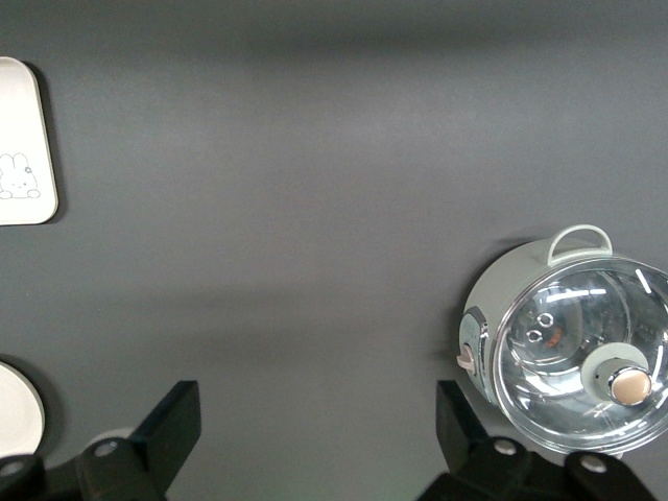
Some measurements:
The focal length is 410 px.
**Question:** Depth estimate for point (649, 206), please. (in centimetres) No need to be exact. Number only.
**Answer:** 56

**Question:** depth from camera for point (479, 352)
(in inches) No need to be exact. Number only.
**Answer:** 19

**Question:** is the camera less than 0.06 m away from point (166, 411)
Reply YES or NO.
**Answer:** NO

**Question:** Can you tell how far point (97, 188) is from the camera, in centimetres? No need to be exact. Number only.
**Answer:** 57

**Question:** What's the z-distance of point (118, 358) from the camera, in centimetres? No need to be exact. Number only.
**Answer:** 62

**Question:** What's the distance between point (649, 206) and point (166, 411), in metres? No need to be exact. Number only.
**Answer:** 0.66

